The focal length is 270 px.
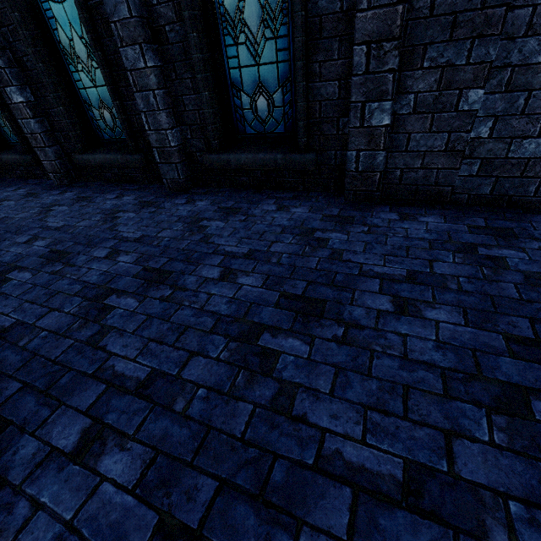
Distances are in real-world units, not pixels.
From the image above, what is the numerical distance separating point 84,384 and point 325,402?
1.51 m

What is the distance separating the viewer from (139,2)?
3.26 metres

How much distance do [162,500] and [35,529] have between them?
54cm

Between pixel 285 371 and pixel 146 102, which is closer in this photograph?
pixel 285 371

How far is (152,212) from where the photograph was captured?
12.9 ft

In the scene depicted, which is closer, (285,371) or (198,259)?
(285,371)

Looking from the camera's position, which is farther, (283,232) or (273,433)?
(283,232)

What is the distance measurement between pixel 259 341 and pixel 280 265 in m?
0.90

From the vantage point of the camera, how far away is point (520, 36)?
2.27 m

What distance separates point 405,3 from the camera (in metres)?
2.37

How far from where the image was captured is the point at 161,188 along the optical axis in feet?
15.8

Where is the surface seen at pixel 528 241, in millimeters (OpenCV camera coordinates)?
(2361, -267, 2473)

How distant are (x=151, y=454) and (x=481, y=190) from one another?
3.83 m

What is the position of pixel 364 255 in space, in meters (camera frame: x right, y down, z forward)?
(0.89, -0.14, 2.55)

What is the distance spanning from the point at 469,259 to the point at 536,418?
137cm

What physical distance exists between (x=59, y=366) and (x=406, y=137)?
12.5 ft

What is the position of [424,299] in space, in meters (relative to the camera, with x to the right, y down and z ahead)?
(1.15, 0.22, 2.02)

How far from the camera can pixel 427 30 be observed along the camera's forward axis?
96.4 inches

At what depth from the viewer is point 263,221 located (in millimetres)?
3354

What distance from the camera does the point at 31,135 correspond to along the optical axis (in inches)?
201

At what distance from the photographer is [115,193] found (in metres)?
4.85

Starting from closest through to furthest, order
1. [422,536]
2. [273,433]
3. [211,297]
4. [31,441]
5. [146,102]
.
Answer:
[422,536] < [273,433] < [31,441] < [211,297] < [146,102]

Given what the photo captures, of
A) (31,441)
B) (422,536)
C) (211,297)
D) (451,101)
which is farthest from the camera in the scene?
(451,101)
